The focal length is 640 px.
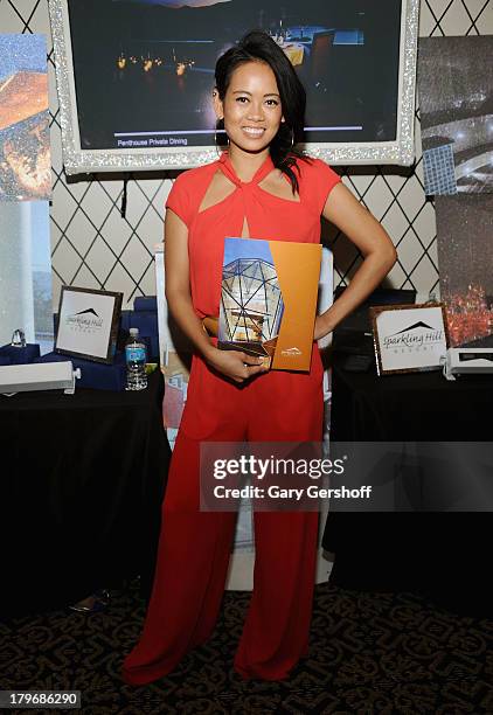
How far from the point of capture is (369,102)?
7.14ft

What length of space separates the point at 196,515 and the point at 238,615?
0.59 m

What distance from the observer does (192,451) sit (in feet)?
5.43

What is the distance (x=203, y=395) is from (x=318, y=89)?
117cm

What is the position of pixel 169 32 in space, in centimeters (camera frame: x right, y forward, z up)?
(-25, 207, 105)

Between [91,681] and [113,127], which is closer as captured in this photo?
[91,681]

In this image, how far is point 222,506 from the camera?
1729 mm

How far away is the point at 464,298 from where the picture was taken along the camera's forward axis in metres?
2.29

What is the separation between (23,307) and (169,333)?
55 centimetres

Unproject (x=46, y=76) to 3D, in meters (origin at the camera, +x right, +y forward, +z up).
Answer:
(-0.68, 2.17, 0.95)

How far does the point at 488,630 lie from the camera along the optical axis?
2.00 metres

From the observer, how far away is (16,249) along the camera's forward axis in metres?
2.22

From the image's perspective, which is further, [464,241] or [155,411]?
[464,241]

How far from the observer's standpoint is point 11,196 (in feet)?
7.28

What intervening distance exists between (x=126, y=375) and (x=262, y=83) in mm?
945

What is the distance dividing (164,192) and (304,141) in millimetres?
533

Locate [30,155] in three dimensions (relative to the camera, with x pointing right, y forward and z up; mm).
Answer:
(-746, 2215, 697)

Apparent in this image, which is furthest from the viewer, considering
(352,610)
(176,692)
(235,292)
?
(352,610)

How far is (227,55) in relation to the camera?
145cm

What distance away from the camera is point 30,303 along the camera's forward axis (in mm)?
2234

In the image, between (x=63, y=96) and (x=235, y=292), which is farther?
(x=63, y=96)

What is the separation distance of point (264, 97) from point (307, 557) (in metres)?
1.17

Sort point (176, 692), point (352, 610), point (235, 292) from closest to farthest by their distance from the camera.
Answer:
1. point (235, 292)
2. point (176, 692)
3. point (352, 610)
